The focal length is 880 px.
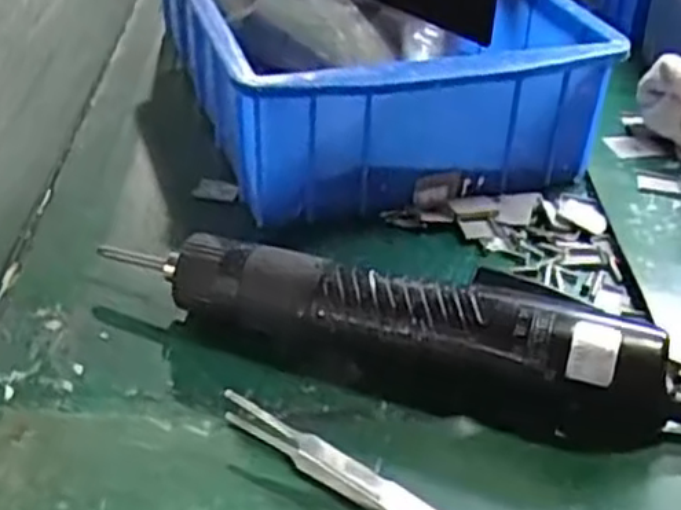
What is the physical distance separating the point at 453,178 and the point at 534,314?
13.5 centimetres

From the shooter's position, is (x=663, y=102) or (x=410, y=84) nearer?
(x=410, y=84)

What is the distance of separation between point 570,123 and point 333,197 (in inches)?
6.86

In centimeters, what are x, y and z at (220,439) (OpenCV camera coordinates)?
(-4.3, 6.6, 32.2)

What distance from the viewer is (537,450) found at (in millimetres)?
324

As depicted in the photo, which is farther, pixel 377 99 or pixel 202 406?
pixel 377 99

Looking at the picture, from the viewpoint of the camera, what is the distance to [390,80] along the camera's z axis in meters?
0.381

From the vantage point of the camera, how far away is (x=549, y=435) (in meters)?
0.325

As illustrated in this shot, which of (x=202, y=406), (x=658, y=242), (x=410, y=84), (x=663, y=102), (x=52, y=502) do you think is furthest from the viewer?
(x=663, y=102)

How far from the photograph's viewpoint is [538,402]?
322mm

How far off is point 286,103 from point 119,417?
5.69 inches

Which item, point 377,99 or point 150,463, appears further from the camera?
point 377,99

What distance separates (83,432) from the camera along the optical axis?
0.323 meters

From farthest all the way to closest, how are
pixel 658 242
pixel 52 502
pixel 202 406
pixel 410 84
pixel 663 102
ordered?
pixel 663 102 → pixel 658 242 → pixel 410 84 → pixel 202 406 → pixel 52 502

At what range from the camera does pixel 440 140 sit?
0.423 meters

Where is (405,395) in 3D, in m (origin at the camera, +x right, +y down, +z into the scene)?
(0.025, 0.054, 0.342)

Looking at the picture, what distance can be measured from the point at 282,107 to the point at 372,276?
0.088 metres

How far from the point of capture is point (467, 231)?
43.0cm

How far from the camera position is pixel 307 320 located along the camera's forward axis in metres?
0.351

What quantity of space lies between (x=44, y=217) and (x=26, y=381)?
11.0 centimetres

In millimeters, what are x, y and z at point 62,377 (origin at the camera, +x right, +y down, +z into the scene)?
(-106, 46, 346)

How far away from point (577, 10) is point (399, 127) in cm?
12.5

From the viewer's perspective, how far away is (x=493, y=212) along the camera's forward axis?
43.5cm
